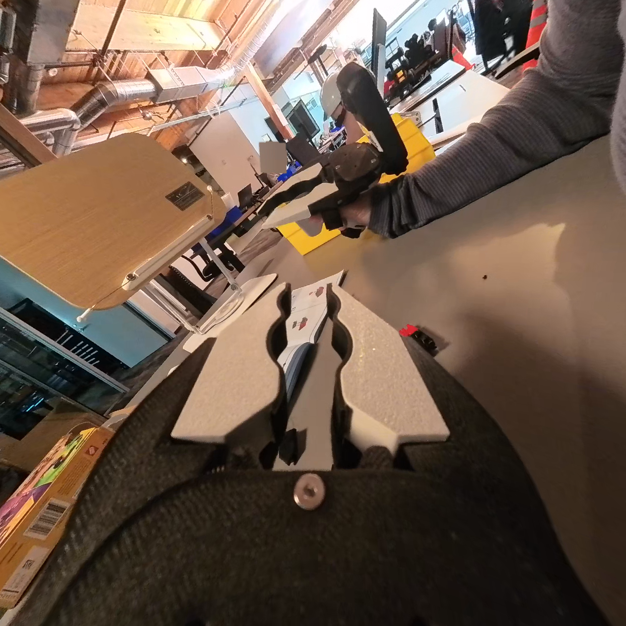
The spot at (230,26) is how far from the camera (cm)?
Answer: 472.2 cm
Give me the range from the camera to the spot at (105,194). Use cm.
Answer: 45.6 cm
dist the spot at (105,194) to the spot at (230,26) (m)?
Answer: 6.627 m
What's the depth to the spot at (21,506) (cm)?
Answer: 29.6 cm
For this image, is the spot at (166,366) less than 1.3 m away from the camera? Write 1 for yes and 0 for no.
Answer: 1
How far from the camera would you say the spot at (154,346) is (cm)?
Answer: 409.9 cm
